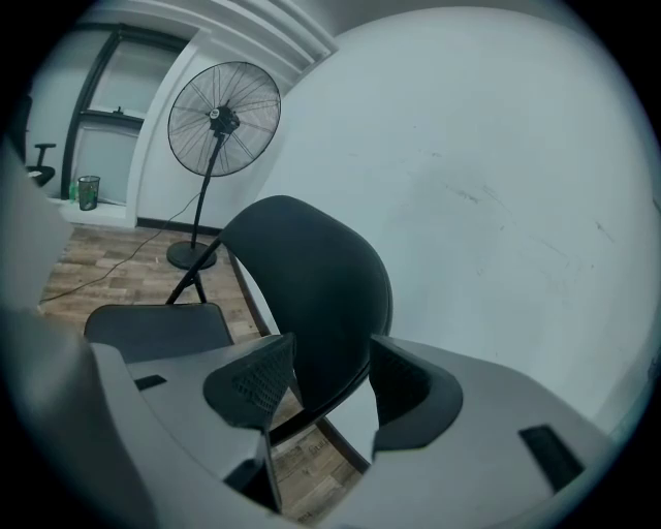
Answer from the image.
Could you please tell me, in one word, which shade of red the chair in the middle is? Black
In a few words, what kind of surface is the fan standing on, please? A wood-look plank floor
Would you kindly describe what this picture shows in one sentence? A fisheye view past two dark gripper fingers shows a black chair beside a white wall, with a black pedestal fan, a window and a small mesh bin in the background.
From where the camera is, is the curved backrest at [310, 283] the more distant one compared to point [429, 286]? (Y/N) N
